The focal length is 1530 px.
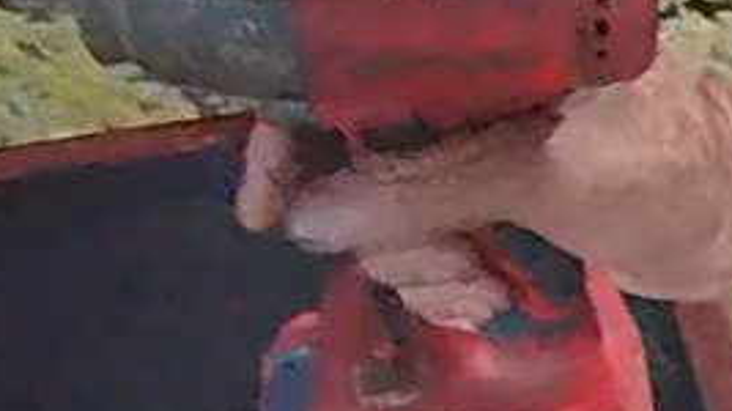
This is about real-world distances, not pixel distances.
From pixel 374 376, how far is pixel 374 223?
0.09m

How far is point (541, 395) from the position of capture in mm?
428

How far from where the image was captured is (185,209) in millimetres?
612

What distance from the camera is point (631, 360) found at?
0.44 metres

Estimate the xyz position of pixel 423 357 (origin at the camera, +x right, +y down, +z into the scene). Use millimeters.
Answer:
(17, 44, 442)

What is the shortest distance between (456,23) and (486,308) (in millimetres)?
108

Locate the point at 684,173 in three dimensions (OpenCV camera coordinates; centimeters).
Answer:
(7.5, -0.8, 35.8)

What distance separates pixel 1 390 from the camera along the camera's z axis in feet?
1.99

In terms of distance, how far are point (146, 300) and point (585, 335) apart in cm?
23.4

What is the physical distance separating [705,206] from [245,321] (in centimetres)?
28.7

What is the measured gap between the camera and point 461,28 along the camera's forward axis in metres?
0.32

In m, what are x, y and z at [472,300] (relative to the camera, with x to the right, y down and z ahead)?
(0.028, 0.025, 0.397)

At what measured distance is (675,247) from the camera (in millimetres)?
366

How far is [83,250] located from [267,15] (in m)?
0.31

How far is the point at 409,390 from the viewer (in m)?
0.44

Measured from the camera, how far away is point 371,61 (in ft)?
1.06

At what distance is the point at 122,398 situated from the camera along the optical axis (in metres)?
0.61

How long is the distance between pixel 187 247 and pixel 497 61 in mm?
312
